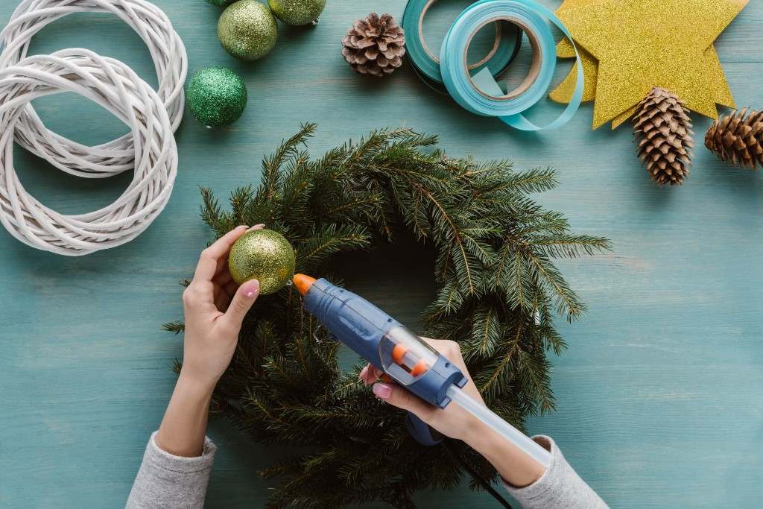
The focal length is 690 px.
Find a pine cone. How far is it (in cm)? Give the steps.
Pixel: (664, 136)
Opposite edges: (656, 86), (671, 185)
Size in the image = √((671 - 656)² + (185 - 86)²) = 100 px
Physical size ≈ 11.6 cm
Distance from the camera = focal length × physical size / size in the image = 690 × 11.6 / 100 = 80.0 cm
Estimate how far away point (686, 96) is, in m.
0.828
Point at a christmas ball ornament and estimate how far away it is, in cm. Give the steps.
Pixel: (262, 260)
Opposite edges: (230, 250), (293, 269)
Size in the image = √((293 - 230)² + (269 - 250)²) = 66 px
Physical size ≈ 5.4 cm
Distance from the camera = focal length × physical size / size in the image = 690 × 5.4 / 66 = 56.5 cm
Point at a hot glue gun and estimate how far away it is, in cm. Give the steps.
Pixel: (401, 358)
Opposite edges: (293, 276), (545, 466)
Size in the image = √((545 - 293)² + (466 - 276)²) = 316 px
Physical size ≈ 25.7 cm
Distance from the camera = focal length × physical size / size in the image = 690 × 25.7 / 316 = 56.1 cm
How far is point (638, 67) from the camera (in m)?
0.819
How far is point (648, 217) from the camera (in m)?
0.838
